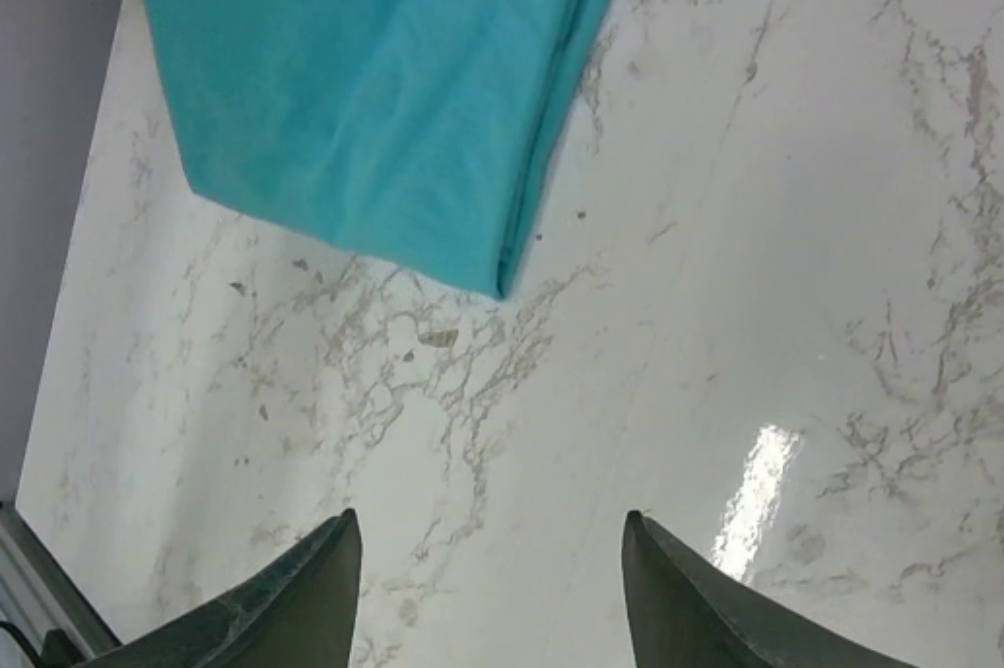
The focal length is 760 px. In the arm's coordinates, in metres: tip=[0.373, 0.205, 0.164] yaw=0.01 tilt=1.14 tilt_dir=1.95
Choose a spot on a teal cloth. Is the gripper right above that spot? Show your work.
Teal cloth: pixel (368, 105)
Going straight down, the gripper lands at: (759, 533)
Gap right in the picture ≈ -0.159 m
Gap up in the picture ≈ 0.204 m
Picture right, in the arm's axes = (cos(yaw), sin(yaw)) = (cos(0.01), sin(0.01)) = (1.000, 0.010)
Picture up, in the arm's axes = (-sin(yaw), cos(yaw)) = (-0.010, 1.000)
Move = gap right · picture right + gap up · picture up = -0.159 · (1.000, 0.010) + 0.204 · (-0.010, 1.000) = (-0.161, 0.202) m
New position = tip + move = (0.373, 0.205) + (-0.161, 0.202) = (0.212, 0.407) m
Distance to move = √((-0.161)² + 0.202²) = 0.258 m
Lined up (within 0.02 m)? 0.258 ≥ 0.02, so no
